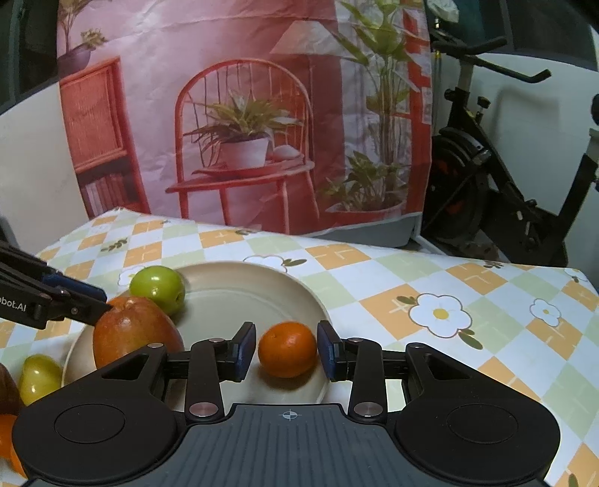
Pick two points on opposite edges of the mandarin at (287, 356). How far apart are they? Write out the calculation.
True size: about 3.4 cm
Edges: (287, 321), (287, 378)
Size in the image = 378 - 321 = 57 px
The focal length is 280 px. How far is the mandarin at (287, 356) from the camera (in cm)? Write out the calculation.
Depth = focal length * true size / size in the image = 280 * 3.4 / 57 = 16.7 cm
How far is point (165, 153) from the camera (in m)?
0.696
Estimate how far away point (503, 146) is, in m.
0.883
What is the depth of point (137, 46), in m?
0.506
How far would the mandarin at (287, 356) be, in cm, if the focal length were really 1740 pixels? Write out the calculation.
Depth = focal length * true size / size in the image = 1740 * 3.4 / 57 = 103.8 cm
